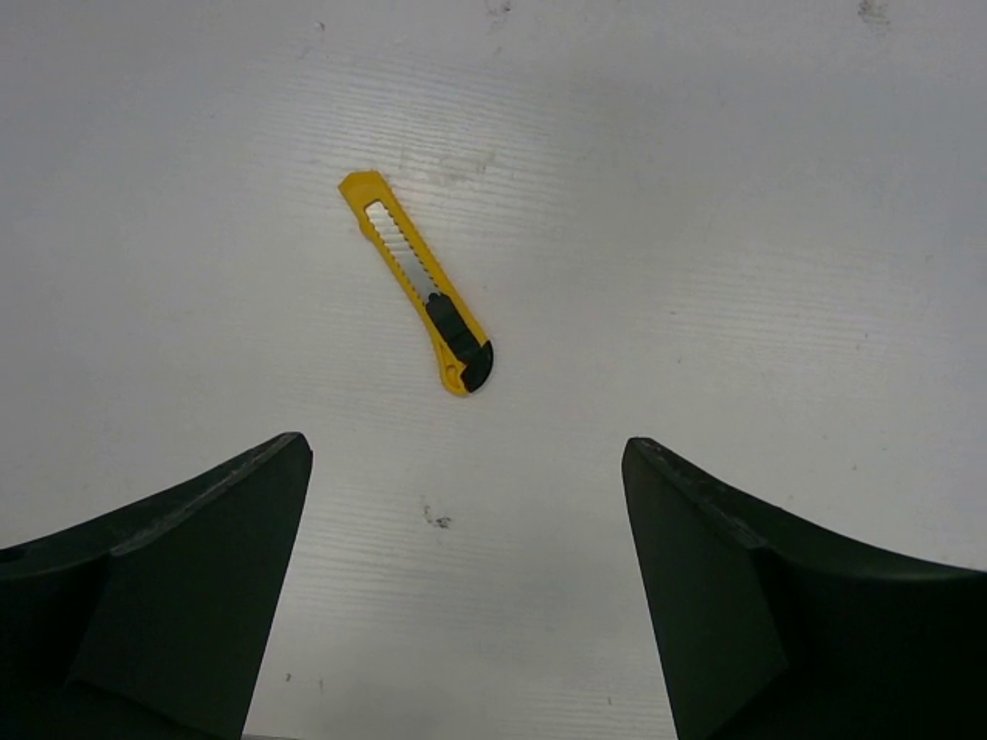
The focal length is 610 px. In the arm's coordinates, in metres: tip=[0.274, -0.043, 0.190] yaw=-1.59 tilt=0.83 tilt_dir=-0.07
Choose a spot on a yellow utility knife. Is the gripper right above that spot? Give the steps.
Yellow utility knife: pixel (464, 350)
Where the gripper would land: (459, 395)
Error right in the image ≈ 0.003 m
Error up in the image ≈ 0.024 m
Image right, in the arm's axes = (cos(yaw), sin(yaw)) = (cos(-1.59), sin(-1.59)) = (-0.019, -1.000)
Image up, in the arm's axes = (-sin(yaw), cos(yaw)) = (1.000, -0.019)
Move = error right × image right + error up × image up = 0.003 × (-0.019, -1.000) + 0.024 × (1.000, -0.019) = (0.024, -0.003) m
New position = tip + move = (0.274, -0.043) + (0.024, -0.003) = (0.298, -0.046) m
Length of the move = √(0.024² + (-0.003)²) = 0.024 m
Lined up (within 0.02 m)? 0.024 ≥ 0.02, so no
